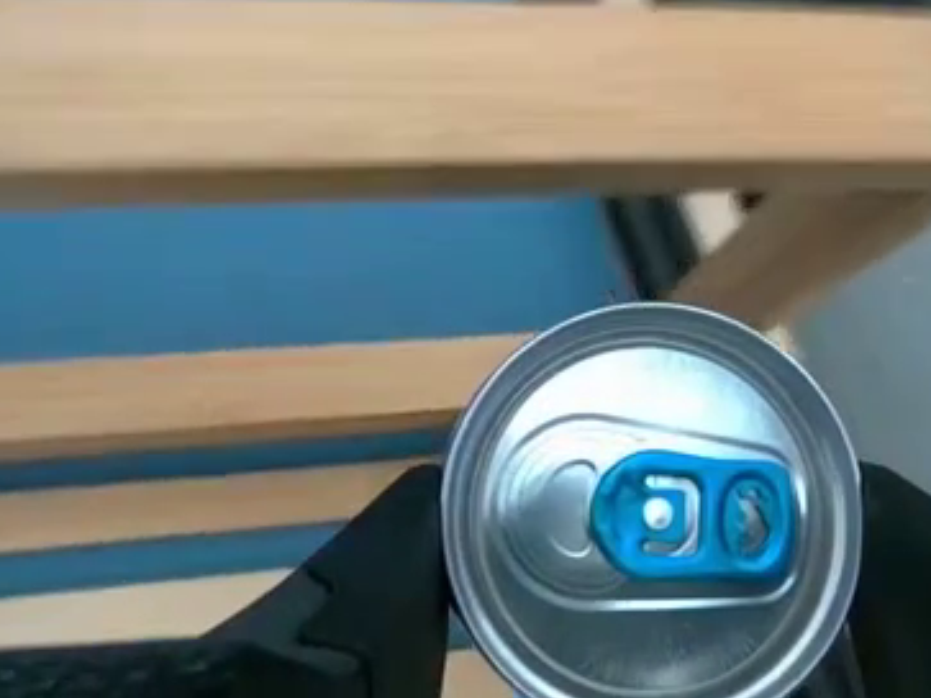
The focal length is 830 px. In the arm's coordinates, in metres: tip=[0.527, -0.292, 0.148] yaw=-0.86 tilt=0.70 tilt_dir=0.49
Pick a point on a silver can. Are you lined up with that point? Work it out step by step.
Silver can: at (650, 524)
Spot straight below the gripper: (648, 508)
Gap right in the image ≈ -0.003 m
Gap up in the image ≈ -0.004 m
Image right, in the arm's axes = (cos(yaw), sin(yaw)) = (cos(-0.86), sin(-0.86)) = (0.652, -0.758)
Image up, in the arm's axes = (-sin(yaw), cos(yaw)) = (0.758, 0.652)
Move = gap right × image right + gap up × image up = -0.003 × (0.652, -0.758) + (-0.004) × (0.758, 0.652) = (-0.005, 0.000) m
Target = tip + move = (0.527, -0.292) + (-0.005, 0.000) = (0.522, -0.292) m
Length of the move = √((-0.005)² + 0.000²) = 0.005 m
Lined up (within 0.02 m)? 0.005 < 0.02, so yes
